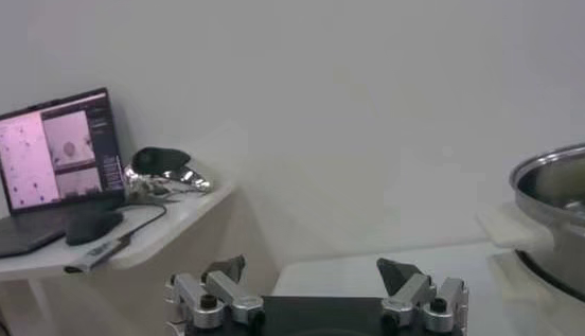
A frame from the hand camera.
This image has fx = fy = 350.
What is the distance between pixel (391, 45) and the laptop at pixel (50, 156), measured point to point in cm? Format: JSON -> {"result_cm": 79.6}
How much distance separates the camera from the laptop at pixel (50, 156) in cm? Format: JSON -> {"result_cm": 82.4}
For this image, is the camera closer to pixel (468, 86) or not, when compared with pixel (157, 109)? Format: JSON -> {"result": true}
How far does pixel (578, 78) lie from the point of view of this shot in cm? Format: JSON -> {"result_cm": 60.4}
